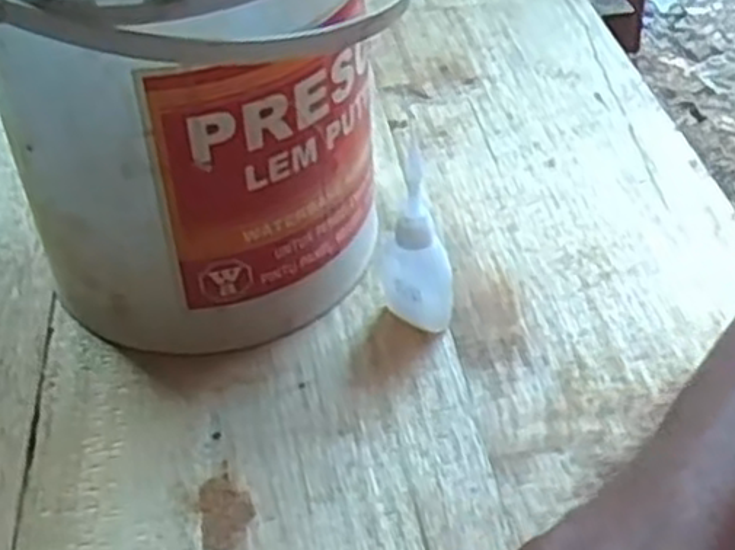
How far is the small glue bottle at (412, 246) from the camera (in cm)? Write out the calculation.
Edges: (411, 135), (422, 331)
Actual size ≈ 8.7 cm
Apparent size = √((422 − 411)² + (331 − 135)²) = 196 px
Focal length ≈ 980 px
Distance = focal length × actual size / apparent size = 980 × 8.7 / 196 = 43.5 cm
